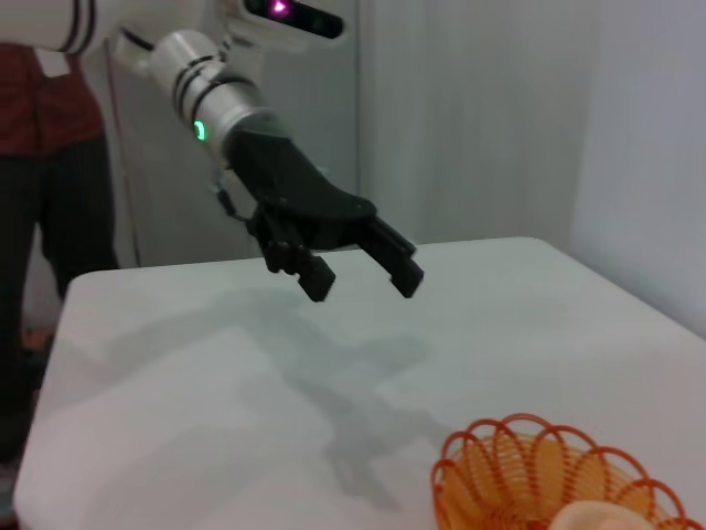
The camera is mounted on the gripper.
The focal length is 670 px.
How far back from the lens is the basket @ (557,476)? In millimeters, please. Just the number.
402
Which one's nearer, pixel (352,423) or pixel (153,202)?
pixel (352,423)
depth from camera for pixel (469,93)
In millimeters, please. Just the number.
1239
